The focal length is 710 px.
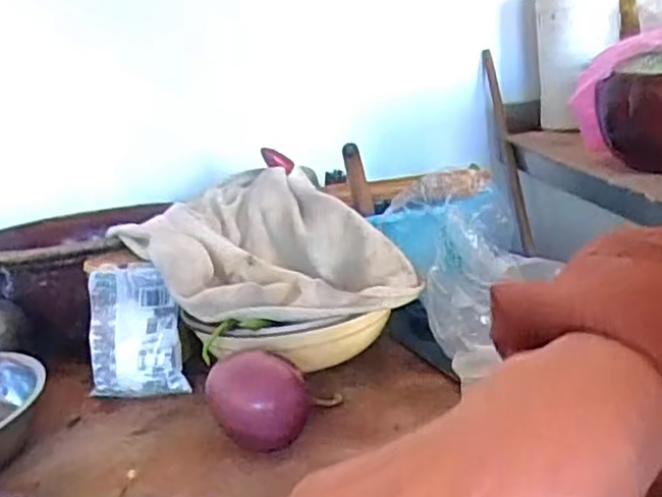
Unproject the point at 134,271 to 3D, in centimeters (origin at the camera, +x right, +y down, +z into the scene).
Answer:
(-20.5, 2.4, 73.7)

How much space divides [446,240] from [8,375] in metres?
0.48

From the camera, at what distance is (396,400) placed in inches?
26.57

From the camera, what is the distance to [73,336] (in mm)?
837

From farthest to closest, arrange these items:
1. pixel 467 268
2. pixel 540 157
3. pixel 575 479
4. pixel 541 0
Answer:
pixel 541 0 > pixel 540 157 > pixel 467 268 > pixel 575 479

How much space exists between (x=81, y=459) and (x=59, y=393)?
12.3cm

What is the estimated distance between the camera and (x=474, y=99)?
4.225ft

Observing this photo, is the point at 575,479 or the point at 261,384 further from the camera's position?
the point at 261,384

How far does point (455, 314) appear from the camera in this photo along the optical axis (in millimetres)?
689

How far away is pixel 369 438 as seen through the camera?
0.63 metres

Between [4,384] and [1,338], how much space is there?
66mm

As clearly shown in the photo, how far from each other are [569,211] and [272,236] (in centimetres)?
45.6

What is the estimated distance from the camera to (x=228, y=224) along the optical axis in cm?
93.2

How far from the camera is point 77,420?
708 millimetres

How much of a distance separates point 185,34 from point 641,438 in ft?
2.28

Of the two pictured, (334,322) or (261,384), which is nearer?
(261,384)

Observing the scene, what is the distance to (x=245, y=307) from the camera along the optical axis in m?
0.70

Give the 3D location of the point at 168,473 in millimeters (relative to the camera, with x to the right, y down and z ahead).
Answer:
(-141, 195, 613)

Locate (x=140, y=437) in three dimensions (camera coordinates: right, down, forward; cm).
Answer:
(-18.1, 17.9, 67.0)

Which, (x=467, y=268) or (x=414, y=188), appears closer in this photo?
(x=467, y=268)

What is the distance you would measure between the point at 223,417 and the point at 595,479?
474mm

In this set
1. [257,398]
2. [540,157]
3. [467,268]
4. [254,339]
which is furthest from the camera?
[540,157]

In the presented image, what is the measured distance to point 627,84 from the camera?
803 mm
